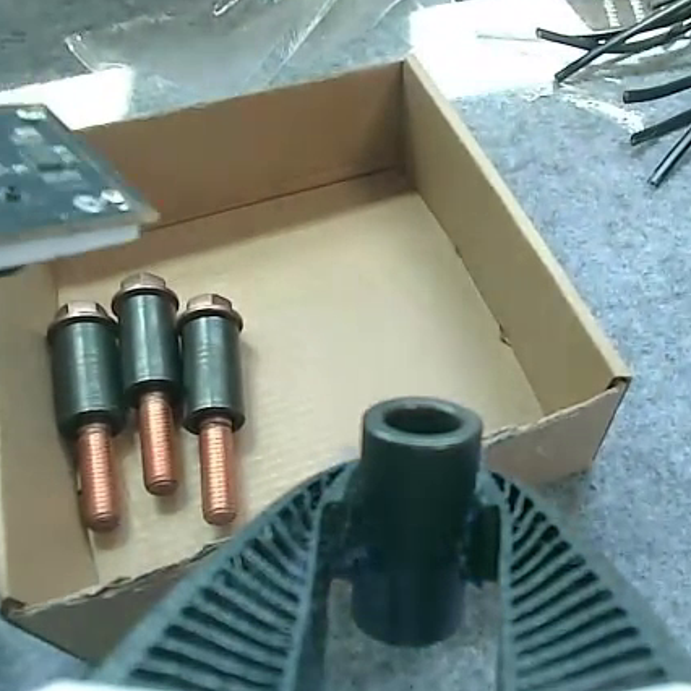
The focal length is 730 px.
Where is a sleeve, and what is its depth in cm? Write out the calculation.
Pixel: (416, 511)
Edges: (392, 643), (425, 398)
Size in pixels = sqrt((425 - 392)^2 + (643 - 398)^2) = 247 px
Physical size: about 4.0 cm
Distance from the camera = focal length * physical size / size in pixels = 730 * 4.0 / 247 = 11.8 cm
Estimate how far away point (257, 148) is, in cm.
26.9
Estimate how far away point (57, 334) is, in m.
0.23
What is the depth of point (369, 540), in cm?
11.6
